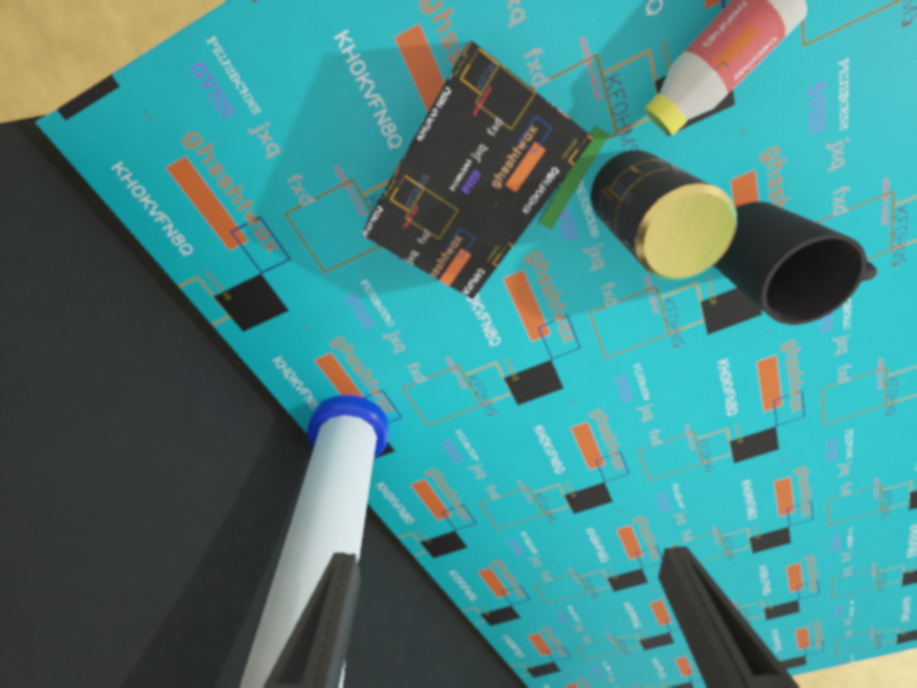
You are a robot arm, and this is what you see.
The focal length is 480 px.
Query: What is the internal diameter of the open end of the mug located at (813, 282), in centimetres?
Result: 7 cm
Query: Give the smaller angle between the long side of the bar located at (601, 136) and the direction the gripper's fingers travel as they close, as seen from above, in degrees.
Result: 63°
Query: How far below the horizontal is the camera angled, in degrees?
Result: 57°
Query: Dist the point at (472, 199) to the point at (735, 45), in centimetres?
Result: 21 cm
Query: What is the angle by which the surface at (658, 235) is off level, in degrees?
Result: 0°
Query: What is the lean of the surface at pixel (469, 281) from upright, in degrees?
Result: 90°
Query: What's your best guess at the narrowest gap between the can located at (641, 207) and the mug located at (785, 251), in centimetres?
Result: 6 cm
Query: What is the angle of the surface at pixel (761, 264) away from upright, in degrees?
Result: 1°
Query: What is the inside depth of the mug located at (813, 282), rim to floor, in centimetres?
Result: 9 cm
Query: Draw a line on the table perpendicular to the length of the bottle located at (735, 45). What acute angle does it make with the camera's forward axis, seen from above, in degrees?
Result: 50°
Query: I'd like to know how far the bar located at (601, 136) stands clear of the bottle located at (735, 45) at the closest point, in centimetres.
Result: 3 cm
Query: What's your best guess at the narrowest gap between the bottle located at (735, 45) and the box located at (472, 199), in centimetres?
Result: 5 cm
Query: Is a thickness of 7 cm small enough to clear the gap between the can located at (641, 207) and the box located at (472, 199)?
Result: no
